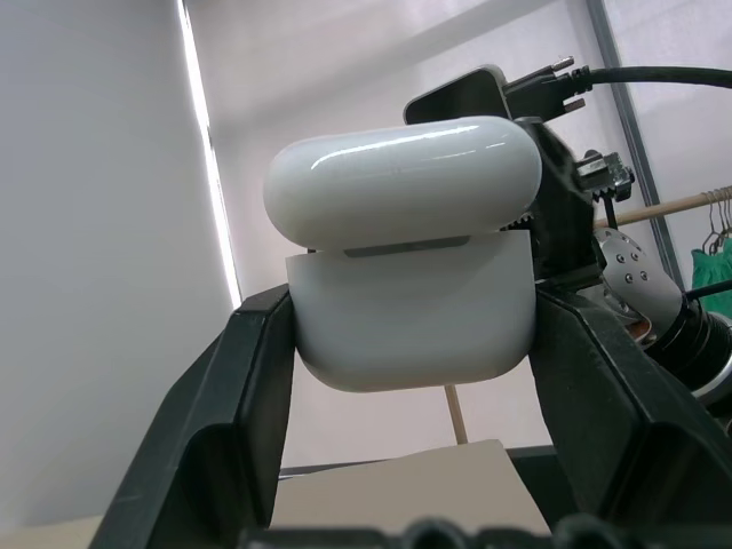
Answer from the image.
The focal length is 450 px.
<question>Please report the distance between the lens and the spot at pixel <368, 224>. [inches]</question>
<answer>The spot at pixel <368, 224> sits about 3.2 inches away.</answer>
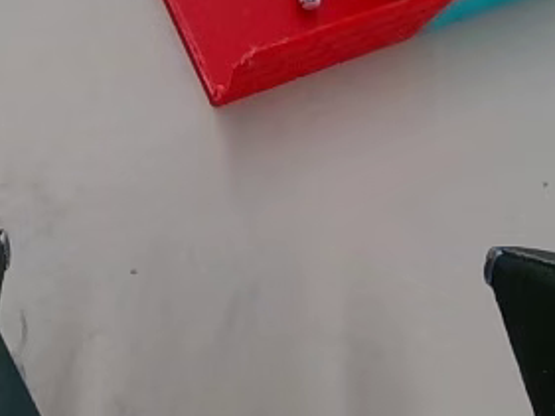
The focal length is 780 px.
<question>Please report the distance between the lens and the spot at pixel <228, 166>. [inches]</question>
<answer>The spot at pixel <228, 166> sits about 8.5 inches away.</answer>
